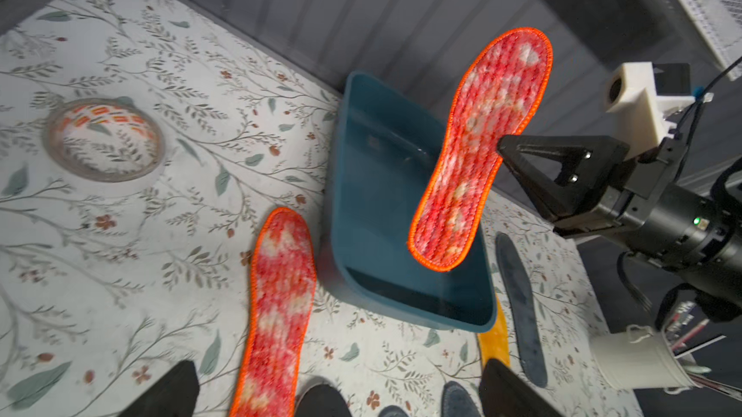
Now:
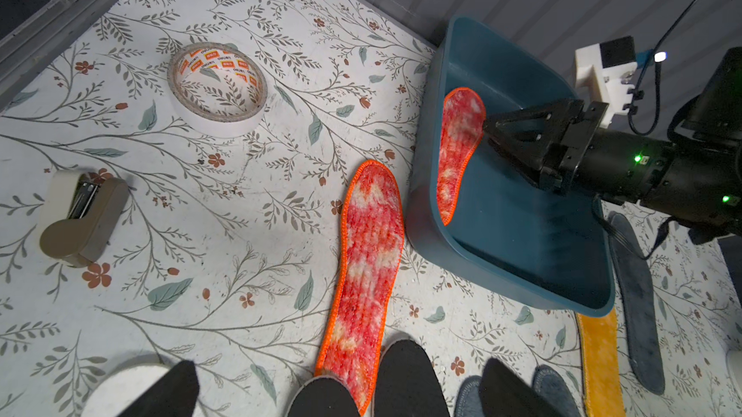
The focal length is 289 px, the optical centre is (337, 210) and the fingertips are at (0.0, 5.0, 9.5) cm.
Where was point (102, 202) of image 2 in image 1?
out of view
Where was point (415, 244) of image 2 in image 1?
[328, 285]
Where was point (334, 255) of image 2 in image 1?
[244, 308]
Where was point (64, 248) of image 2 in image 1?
out of view
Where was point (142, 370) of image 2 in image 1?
out of view
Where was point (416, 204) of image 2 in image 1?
[326, 248]
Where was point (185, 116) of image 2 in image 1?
[66, 177]
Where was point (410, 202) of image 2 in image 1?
[321, 246]
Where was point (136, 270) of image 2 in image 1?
out of view
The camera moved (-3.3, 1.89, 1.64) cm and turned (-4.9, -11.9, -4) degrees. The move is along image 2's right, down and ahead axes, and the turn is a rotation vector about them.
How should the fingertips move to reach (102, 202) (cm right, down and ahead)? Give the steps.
Same point in image 1: out of view, so can't triangulate
Estimated depth ≈ 20.7 cm
Right of the camera = (x - centre x) * depth / focal length = (102 - 337) * 20.7 / 289 = -16.8 cm
Down from the camera = (y - centre y) * depth / focal length = (202 - 210) * 20.7 / 289 = -0.6 cm
From the fingertips = (right, down, depth) - fingertips = (-16.8, -0.6, 20.7) - (0.0, 5.0, 9.5) = (-16.8, -5.6, 11.2) cm
Would the fingertips close on that exact spot? no
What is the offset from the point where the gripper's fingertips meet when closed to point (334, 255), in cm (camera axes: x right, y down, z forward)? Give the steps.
Same point in image 1: (244, 308)
Lens distortion: small
With the camera's turn undone = (244, 308) rotated by (4.9, 11.9, 4) degrees = (303, 273)
Shift in x = 303 - 334 = -31 px
Pixels from centre = 303 - 337 = -34 px
Depth = (focal length * move right - pixels from centre * move ahead) / shift = (289 * (-3.3) - (-34) * 1.64) / (-31) = (-953.7 - (-55.76)) / (-31) = -897.94 / (-31) = 29.0 cm
Right of the camera ≈ -0.3 cm
Down from the camera ≈ 4.2 cm
From the fingertips = (right, down, depth) - fingertips = (-0.3, 4.2, 29.0) - (0.0, 5.0, 9.5) = (-0.3, -0.8, 19.5) cm
Would the fingertips close on that exact spot? no
